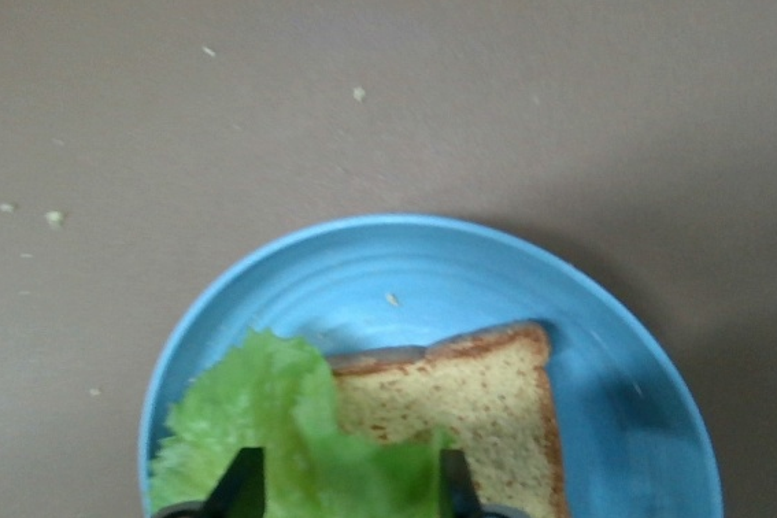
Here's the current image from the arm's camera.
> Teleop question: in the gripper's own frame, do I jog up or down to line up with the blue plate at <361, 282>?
up
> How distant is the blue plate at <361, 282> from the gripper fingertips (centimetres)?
roughly 6.6 cm
